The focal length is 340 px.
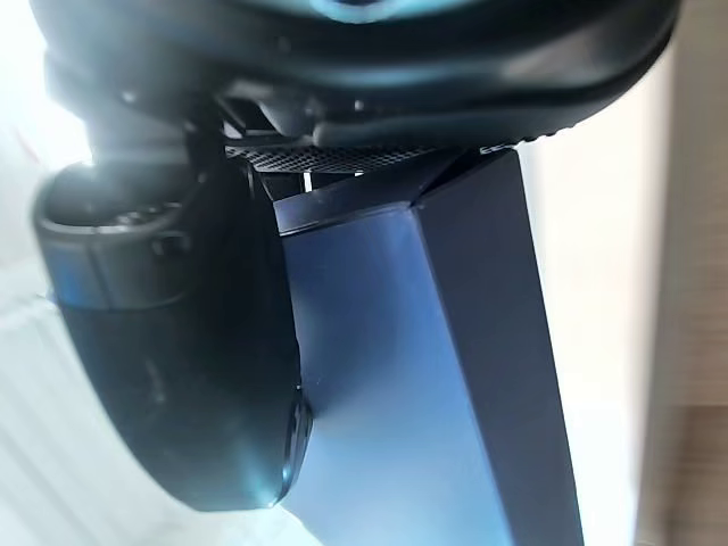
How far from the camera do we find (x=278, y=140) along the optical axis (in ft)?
0.213

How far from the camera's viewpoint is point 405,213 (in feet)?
0.199

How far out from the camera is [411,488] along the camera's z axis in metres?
0.095

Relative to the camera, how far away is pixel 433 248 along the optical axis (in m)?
0.064

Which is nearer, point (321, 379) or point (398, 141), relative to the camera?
point (398, 141)

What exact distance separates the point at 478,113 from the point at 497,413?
66 millimetres

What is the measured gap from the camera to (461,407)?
7.7 centimetres

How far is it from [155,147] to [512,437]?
9.6cm

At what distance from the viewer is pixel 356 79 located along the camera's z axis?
0.048 m

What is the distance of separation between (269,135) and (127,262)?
33mm

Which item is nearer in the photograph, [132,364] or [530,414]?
[132,364]

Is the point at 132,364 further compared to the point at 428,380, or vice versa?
the point at 428,380

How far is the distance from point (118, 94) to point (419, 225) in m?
0.048

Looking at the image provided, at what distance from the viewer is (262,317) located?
0.059 m

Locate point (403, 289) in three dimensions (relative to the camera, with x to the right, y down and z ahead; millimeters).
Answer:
(7, 3, 68)

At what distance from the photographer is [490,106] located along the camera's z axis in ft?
0.180

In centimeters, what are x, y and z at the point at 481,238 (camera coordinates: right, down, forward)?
(2.4, -0.8, 7.3)

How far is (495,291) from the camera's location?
78 millimetres

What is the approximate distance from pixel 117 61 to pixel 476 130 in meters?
0.054

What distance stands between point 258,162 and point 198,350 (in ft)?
0.153

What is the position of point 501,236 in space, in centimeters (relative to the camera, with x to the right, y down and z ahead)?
(3.0, -0.9, 7.8)
